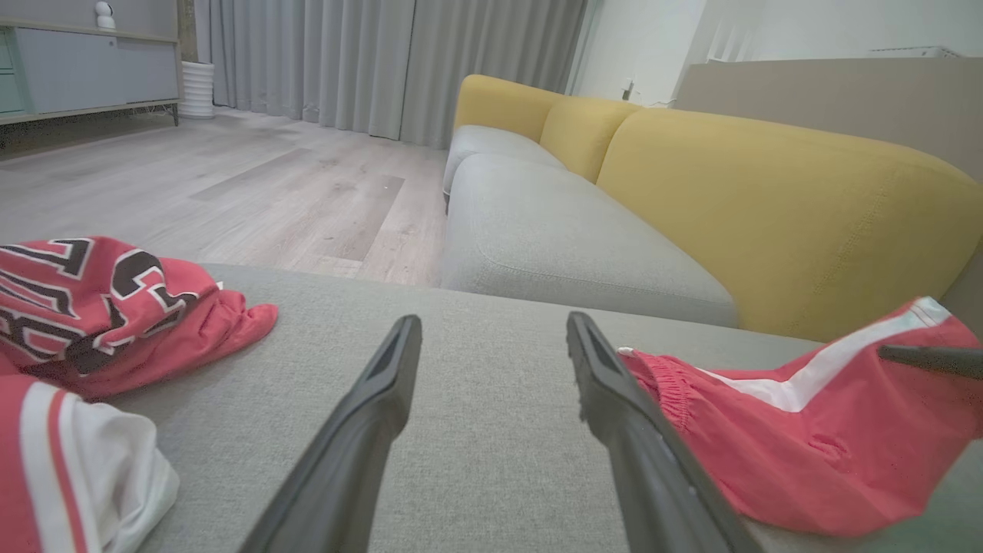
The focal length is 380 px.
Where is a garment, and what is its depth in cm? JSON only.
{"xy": [87, 473], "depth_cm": 14.4}
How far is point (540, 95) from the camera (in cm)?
263.6
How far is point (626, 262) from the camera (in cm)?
72.3
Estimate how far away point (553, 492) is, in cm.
22.8
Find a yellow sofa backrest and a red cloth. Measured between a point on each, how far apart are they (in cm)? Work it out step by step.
Yellow sofa backrest: at (827, 220), depth ≈ 64.3 cm
Red cloth: at (120, 317), depth ≈ 21.2 cm
Difference in the image plane ≈ 82.7 cm
Depth difference = 64.3 - 21.2 = 43.1 cm
Straight-line distance = √(difference in the image plane² + depth difference²) = √(82.7² + 43.1²) = 93.3 cm
